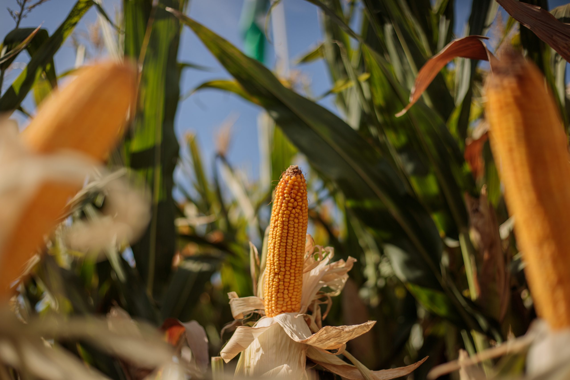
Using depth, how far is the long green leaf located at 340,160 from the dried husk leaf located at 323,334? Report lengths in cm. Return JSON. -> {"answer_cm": 31.2}
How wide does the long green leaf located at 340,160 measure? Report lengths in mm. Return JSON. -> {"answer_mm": 86}
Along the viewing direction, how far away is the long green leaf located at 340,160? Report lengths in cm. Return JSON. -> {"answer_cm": 62.4}
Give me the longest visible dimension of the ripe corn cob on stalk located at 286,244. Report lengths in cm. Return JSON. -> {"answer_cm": 15.9}
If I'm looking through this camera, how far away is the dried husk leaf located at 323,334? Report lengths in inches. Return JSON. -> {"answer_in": 15.1}
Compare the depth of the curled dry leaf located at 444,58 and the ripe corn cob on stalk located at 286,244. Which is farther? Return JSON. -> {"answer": "curled dry leaf"}
